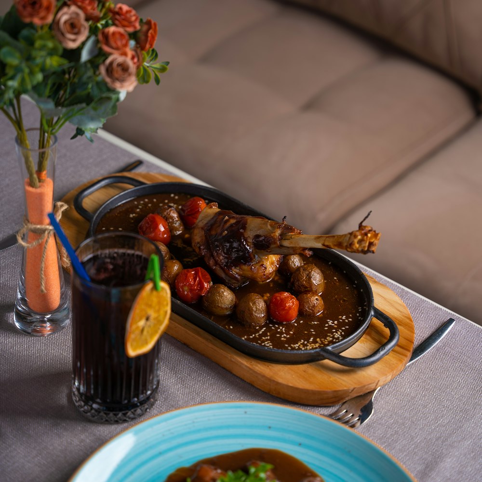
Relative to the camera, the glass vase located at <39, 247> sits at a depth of 83 centimeters.
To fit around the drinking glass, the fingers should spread 7 centimeters.
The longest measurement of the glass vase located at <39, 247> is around 17 centimeters.
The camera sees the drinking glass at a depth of 74 centimeters.
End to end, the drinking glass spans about 14 centimeters.
